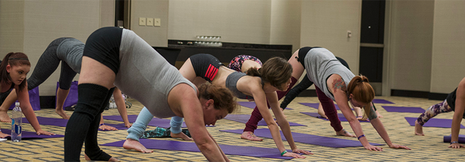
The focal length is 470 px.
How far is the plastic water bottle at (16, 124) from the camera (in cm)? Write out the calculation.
Edge pixels: (17, 102), (16, 142)
Real size ≈ 28.0 cm
Size in pixels = √((17 − 16)² + (142 − 102)²) = 40 px
Distance = focal length × real size / size in pixels = 470 × 28.0 / 40 = 329.0 cm
